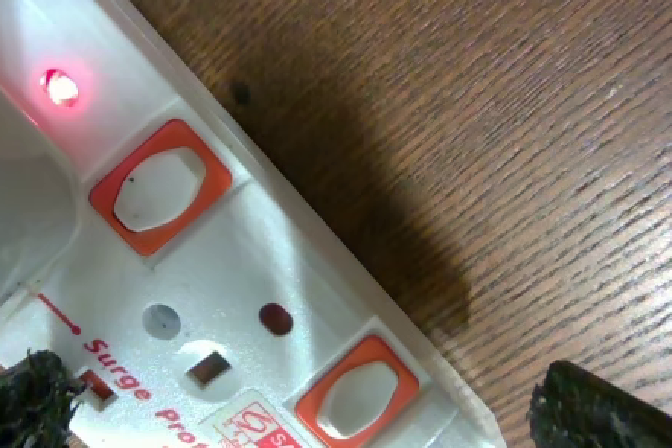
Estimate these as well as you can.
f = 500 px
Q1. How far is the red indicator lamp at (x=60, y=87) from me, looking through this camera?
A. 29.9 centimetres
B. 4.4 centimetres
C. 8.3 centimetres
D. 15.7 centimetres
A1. C

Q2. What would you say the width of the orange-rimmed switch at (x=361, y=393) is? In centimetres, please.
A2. 2.1 centimetres

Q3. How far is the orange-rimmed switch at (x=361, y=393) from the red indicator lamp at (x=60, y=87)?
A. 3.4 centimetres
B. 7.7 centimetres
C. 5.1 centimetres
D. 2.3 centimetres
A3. B

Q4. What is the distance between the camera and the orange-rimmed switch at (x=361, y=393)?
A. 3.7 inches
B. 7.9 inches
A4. A

